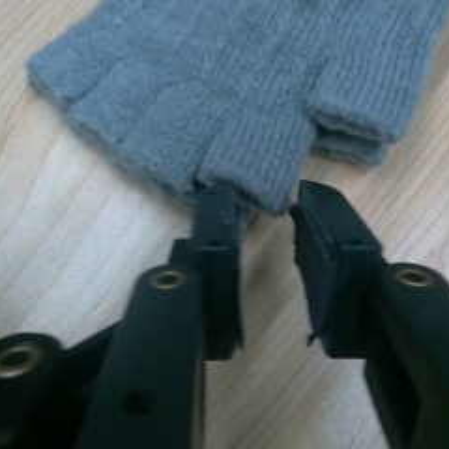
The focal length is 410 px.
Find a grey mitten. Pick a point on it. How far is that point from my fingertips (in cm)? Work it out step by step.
Where the fingertips would meet: pixel (275, 231), depth: about 11.2 cm
Grey mitten: pixel (204, 86), depth: about 13.1 cm
Forward = object depth - fingertip depth = 13.1 - 11.2 = 1.9 cm
Right of the fingertips: about -2.1 cm
Down from the fingertips: about -4.6 cm
Straight-line distance = sqrt(forward^2 + right^2 + down^2) = sqrt(1.9^2 + (-2.1)^2 + (-4.6)^2) = 5.4 cm
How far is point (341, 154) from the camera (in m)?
0.13
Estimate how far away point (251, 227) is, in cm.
12.6
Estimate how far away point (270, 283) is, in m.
0.12
